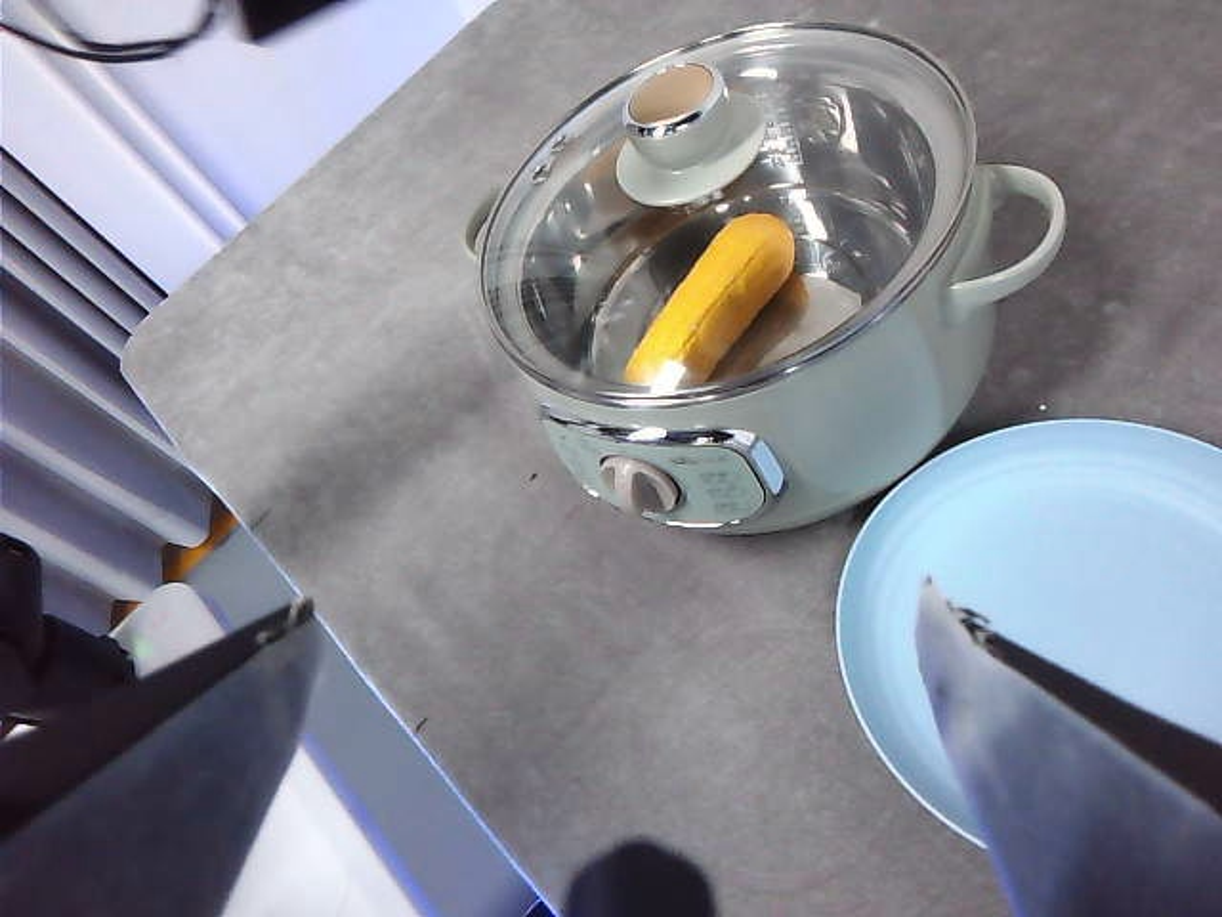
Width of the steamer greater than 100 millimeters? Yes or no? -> yes
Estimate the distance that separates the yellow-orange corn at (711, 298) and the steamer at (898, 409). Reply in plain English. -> The yellow-orange corn and the steamer sit about 115 millimeters from each other.
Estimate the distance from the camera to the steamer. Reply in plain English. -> The steamer lies at roughly 380 millimeters from the camera.
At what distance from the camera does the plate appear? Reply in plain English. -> Measured from the camera, the plate is 382 millimeters away.
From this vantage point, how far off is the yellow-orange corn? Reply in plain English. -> The depth of the yellow-orange corn is 441 millimeters.
